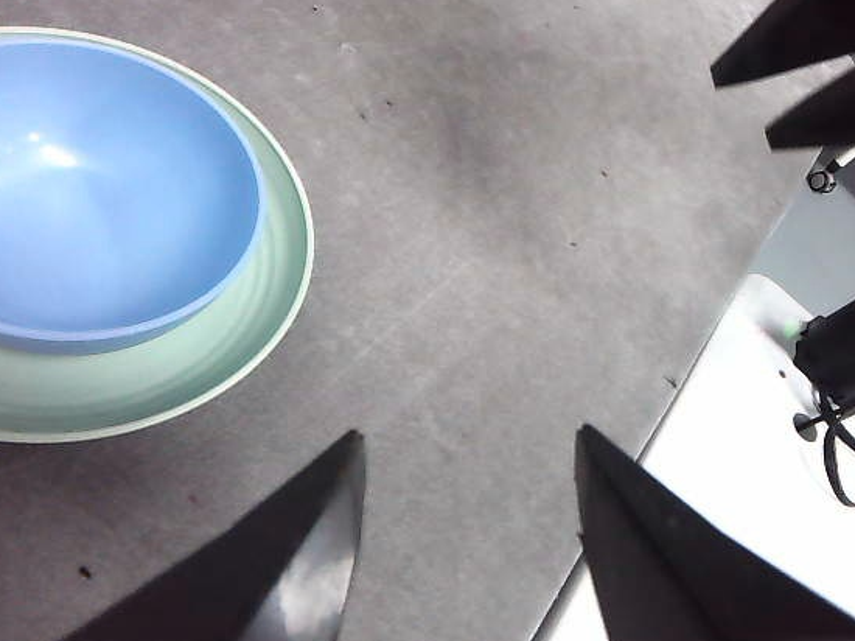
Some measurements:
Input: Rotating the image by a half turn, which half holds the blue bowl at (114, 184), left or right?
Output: Right
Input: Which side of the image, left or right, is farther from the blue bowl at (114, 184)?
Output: Right
